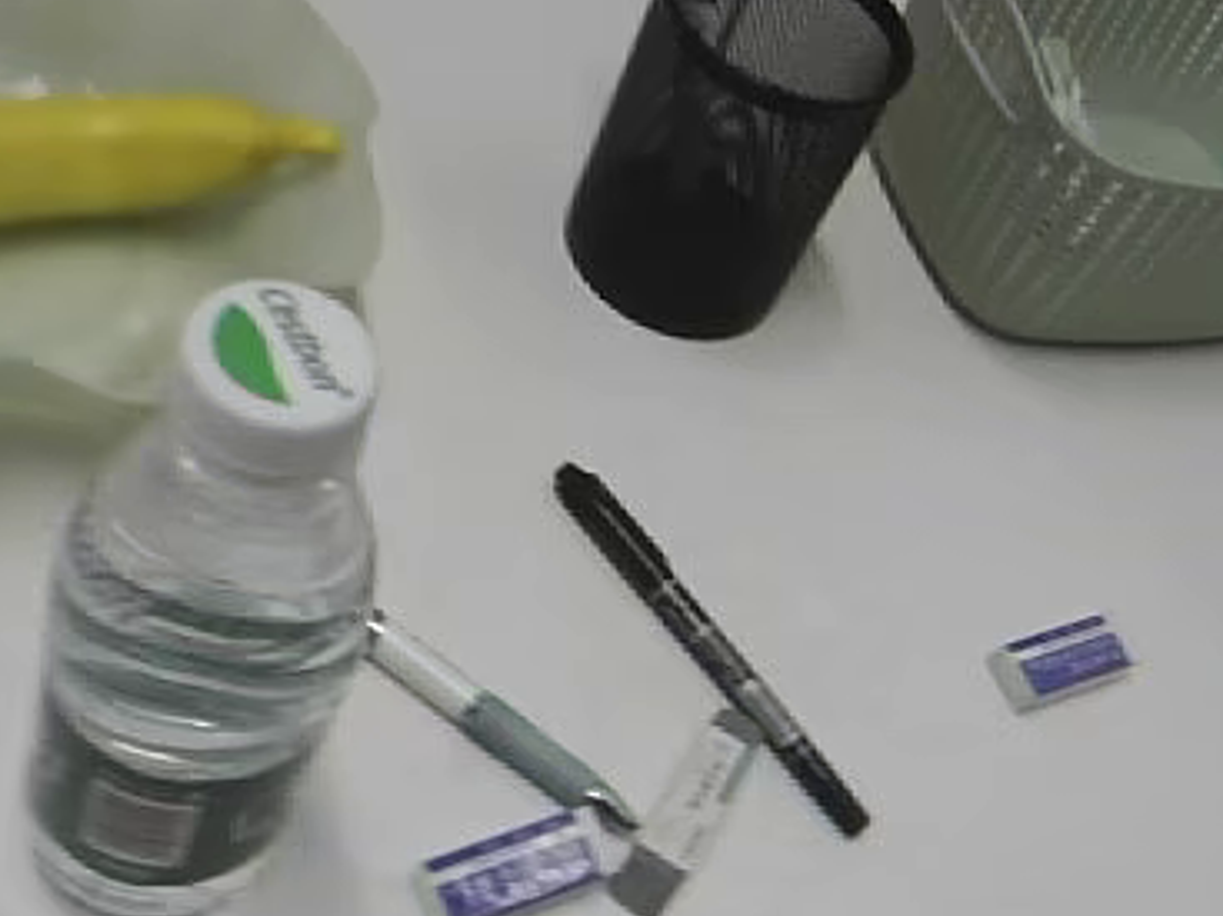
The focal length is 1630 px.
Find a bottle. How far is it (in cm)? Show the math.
Position in the image: (218, 554)
Endpoints: (51, 583), (369, 618)
Apparent size = √((369 - 51)² + (618 - 583)²) = 320 px
Actual size ≈ 5.7 cm
Depth = focal length × actual size / apparent size = 1630 × 5.7 / 320 = 29.0 cm
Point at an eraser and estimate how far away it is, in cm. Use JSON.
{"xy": [1068, 657], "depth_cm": 51.3}
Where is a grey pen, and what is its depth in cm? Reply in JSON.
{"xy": [418, 671], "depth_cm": 43.1}
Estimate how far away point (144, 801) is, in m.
0.323
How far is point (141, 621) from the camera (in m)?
0.288
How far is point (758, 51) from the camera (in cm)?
52.2
